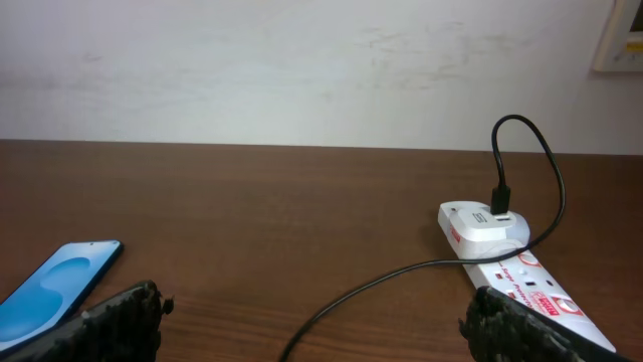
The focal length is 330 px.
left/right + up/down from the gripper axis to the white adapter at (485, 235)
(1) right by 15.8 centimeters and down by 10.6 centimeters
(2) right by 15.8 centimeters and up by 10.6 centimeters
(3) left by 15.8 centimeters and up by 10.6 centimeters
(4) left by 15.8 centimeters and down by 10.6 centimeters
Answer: (1) right by 15.8 centimeters and down by 10.6 centimeters
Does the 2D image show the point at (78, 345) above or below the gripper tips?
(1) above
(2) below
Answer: (2) below
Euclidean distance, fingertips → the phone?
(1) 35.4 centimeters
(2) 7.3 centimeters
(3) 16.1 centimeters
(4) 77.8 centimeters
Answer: (1) 35.4 centimeters
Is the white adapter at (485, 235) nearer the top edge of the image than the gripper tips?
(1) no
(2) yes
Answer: (2) yes
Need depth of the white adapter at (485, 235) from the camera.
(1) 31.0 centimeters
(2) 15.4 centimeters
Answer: (1) 31.0 centimeters
